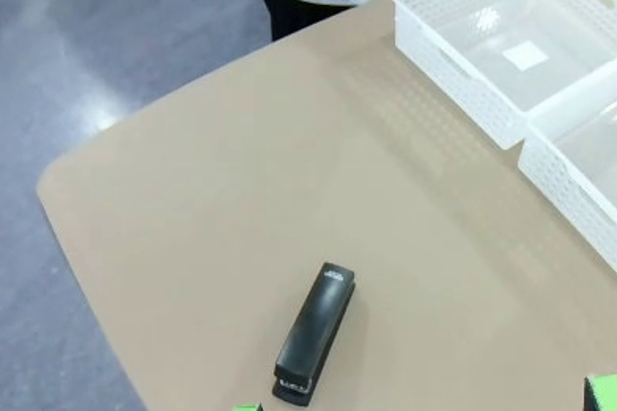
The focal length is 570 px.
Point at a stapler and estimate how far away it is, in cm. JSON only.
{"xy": [317, 333], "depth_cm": 44.5}
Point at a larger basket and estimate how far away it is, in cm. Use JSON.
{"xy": [602, 238], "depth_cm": 53.2}
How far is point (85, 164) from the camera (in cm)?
55.5
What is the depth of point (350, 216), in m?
0.550
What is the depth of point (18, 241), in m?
1.489
